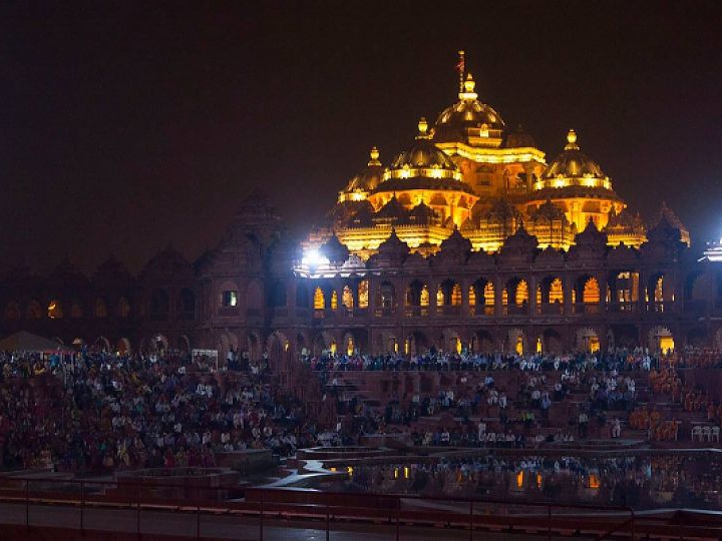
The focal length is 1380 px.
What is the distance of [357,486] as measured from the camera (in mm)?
36408

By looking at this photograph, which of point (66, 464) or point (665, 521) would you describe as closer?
point (665, 521)

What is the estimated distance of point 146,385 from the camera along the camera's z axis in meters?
51.6

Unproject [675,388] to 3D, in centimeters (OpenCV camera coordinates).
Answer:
(1189, 446, 5209)

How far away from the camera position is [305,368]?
59.3m

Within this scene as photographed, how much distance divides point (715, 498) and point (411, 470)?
9622 millimetres

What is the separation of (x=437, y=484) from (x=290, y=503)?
406 inches

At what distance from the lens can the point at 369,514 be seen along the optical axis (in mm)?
26218

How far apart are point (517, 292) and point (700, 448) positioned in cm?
3342

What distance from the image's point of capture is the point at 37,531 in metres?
25.3

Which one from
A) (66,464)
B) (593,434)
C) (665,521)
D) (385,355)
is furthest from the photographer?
(385,355)

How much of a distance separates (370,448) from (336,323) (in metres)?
31.3

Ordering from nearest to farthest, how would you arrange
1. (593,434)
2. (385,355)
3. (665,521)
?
1. (665,521)
2. (593,434)
3. (385,355)

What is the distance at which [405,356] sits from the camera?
66.2 meters

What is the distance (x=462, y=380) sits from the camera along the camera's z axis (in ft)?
191

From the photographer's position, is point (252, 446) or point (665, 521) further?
point (252, 446)

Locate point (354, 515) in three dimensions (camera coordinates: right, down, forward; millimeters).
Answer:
(-125, 4690, 26392)

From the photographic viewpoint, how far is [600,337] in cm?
6916

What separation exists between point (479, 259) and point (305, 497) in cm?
4547

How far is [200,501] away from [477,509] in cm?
722

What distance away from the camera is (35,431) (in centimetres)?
4233

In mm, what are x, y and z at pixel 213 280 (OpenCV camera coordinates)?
(-8188, 528, 76443)

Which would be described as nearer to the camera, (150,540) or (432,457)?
(150,540)
